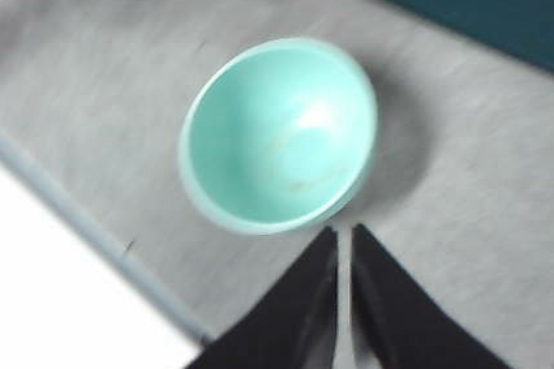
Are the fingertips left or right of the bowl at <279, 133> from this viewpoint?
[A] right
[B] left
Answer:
A
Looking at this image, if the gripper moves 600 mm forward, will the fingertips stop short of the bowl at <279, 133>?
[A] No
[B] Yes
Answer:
A
